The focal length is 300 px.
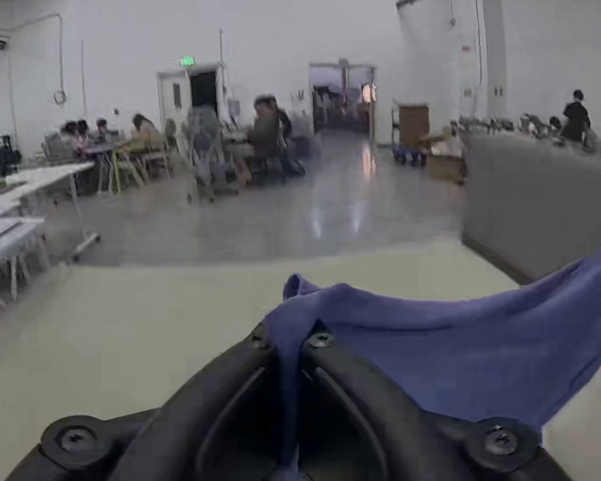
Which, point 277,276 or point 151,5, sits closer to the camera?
point 277,276

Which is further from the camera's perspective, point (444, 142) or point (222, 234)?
point (444, 142)

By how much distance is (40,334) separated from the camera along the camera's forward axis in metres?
0.71

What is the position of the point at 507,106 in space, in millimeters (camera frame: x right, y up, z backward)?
(5014, 2952, -5462)

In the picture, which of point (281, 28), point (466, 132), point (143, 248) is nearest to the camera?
point (143, 248)

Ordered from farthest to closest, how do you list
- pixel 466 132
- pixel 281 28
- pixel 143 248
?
pixel 281 28
pixel 466 132
pixel 143 248

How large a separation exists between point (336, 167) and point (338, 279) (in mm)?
4414

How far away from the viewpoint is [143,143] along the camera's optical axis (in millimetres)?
4208

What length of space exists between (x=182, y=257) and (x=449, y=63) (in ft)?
26.21

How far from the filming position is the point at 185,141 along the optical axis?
129.36 inches

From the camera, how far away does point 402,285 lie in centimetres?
104.8

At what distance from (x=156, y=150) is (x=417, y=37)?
671.5cm

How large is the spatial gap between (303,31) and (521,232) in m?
6.55

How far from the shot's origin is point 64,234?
8.330 feet

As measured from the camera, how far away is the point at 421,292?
39.34 inches

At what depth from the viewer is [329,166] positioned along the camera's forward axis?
5.24 meters

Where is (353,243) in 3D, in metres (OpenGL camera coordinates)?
(0.464, -0.033, -2.579)

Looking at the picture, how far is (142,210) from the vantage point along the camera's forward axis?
3.29m

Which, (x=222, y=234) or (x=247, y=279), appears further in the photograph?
(x=222, y=234)

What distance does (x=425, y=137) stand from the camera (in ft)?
14.77

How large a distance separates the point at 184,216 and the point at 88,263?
1267 millimetres

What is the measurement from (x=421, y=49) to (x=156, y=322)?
8.07 metres

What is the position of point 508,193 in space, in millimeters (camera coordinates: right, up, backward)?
(794, 147, -948)
